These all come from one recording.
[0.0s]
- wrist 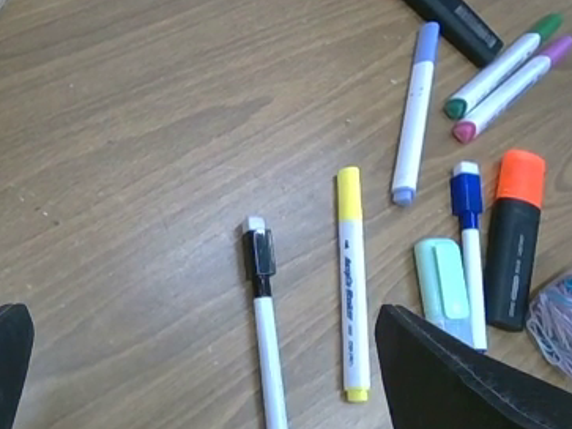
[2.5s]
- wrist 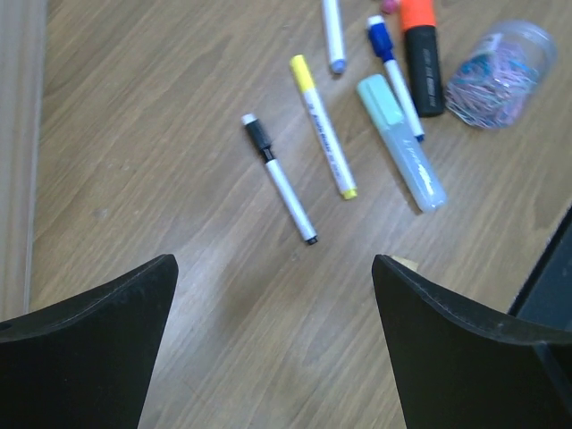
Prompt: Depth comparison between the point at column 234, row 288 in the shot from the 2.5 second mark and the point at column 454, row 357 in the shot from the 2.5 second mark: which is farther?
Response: the point at column 234, row 288 in the shot from the 2.5 second mark

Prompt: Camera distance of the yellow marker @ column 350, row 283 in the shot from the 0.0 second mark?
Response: approximately 31.8 centimetres

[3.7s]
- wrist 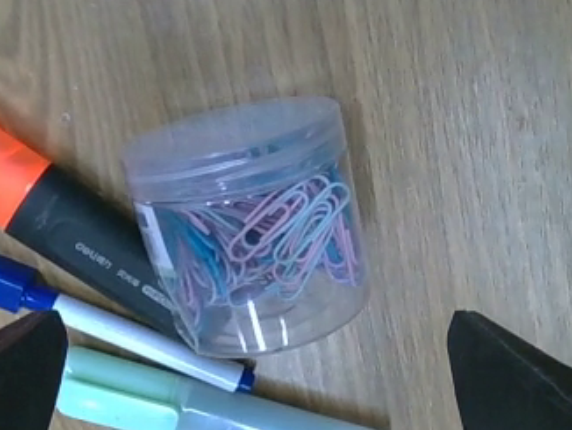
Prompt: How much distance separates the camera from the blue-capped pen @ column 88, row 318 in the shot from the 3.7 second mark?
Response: approximately 22.6 centimetres

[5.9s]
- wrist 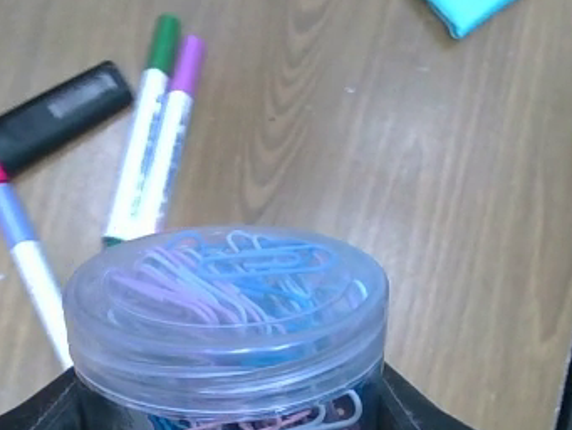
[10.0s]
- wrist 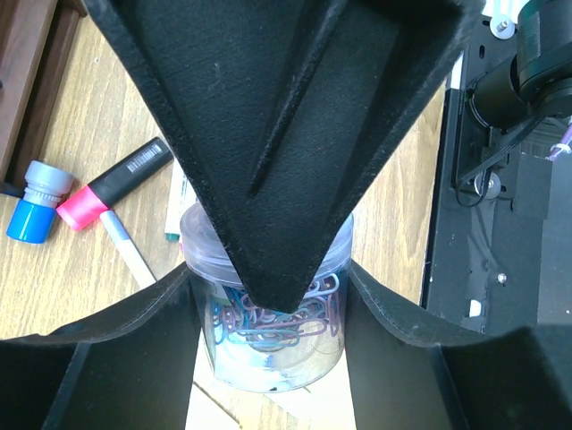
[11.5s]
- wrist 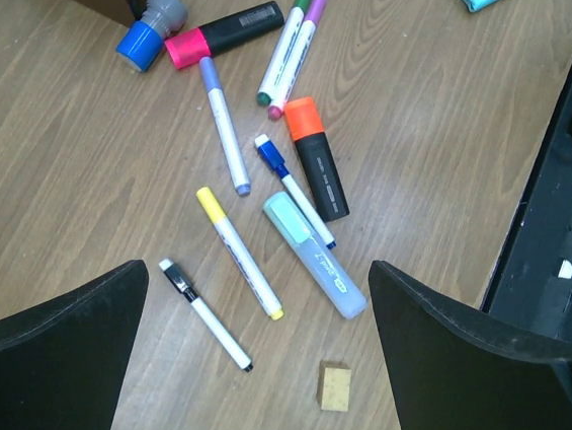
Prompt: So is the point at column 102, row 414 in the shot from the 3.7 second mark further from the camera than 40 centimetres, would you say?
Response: nope

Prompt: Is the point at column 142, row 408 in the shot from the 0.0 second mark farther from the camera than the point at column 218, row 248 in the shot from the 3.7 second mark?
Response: yep

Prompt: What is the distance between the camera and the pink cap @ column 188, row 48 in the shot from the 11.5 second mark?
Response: approximately 33.2 centimetres

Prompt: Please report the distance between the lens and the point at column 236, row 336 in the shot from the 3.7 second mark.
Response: approximately 18.9 centimetres

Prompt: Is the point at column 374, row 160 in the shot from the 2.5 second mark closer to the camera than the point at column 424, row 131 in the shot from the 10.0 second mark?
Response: yep

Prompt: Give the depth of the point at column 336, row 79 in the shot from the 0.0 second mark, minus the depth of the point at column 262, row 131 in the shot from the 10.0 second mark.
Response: 29.8 centimetres

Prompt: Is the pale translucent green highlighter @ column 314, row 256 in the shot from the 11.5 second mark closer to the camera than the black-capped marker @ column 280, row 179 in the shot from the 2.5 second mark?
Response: nope

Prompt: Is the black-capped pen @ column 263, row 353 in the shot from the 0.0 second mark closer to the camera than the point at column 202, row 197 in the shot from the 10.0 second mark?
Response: nope

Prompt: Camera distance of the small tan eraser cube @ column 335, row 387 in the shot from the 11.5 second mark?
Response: approximately 31.0 centimetres

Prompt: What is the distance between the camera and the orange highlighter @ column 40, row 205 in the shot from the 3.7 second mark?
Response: approximately 20.5 centimetres

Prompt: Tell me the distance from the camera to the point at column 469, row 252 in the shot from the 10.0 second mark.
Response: approximately 36.0 centimetres

